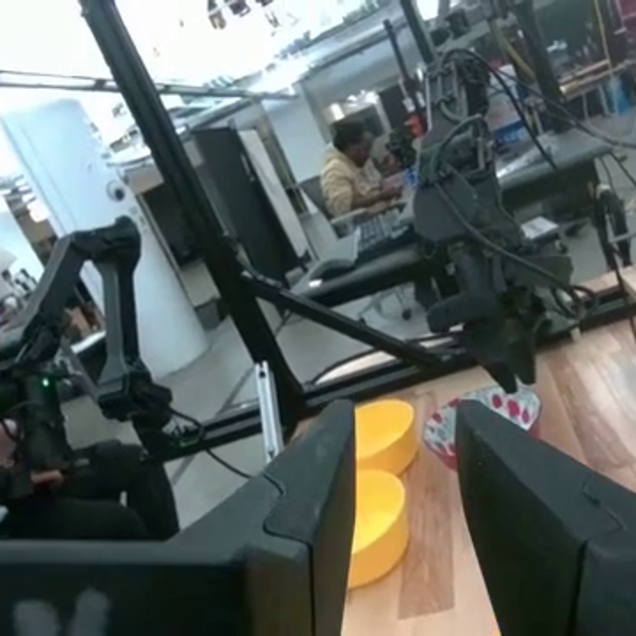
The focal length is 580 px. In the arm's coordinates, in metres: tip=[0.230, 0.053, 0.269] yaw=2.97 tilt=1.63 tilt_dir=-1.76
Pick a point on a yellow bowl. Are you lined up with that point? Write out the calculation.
Yellow bowl: pixel (380, 537)
Where the gripper would land if lowered vertically: below the image
Gap right in the image ≈ -0.076 m
Gap up in the image ≈ 0.305 m
Image right, in the arm's axes = (cos(yaw), sin(yaw)) = (cos(2.97), sin(2.97)) = (-0.985, 0.171)
Image up, in the arm's axes = (-sin(yaw), cos(yaw)) = (-0.171, -0.985)
Move = gap right × image right + gap up × image up = -0.076 × (-0.985, 0.171) + 0.305 × (-0.171, -0.985) = (0.023, -0.313) m
Target = tip + move = (0.230, 0.053) + (0.023, -0.313) = (0.253, -0.260) m
Length of the move = √(0.023² + (-0.313)²) = 0.314 m
Lined up (within 0.02 m)? 0.314 ≥ 0.02, so no
